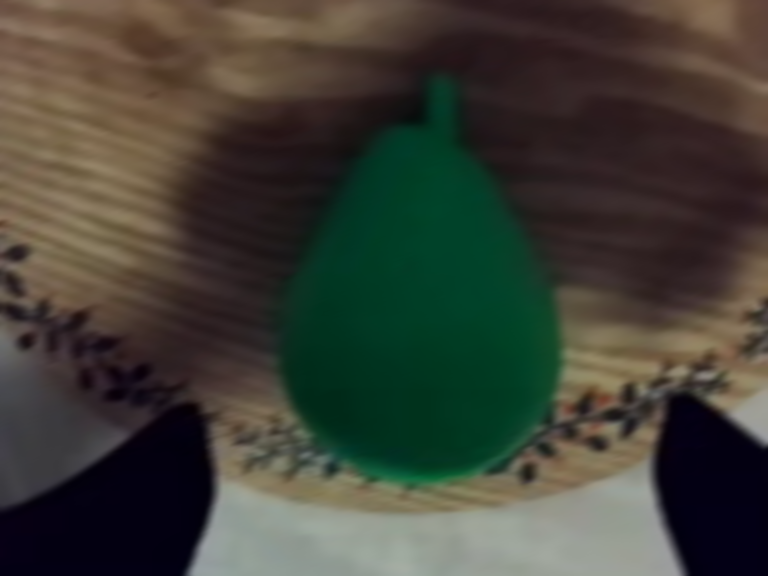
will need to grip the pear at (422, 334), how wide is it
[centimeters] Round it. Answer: Roughly 6cm
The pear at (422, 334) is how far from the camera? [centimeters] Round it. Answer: Roughly 14cm
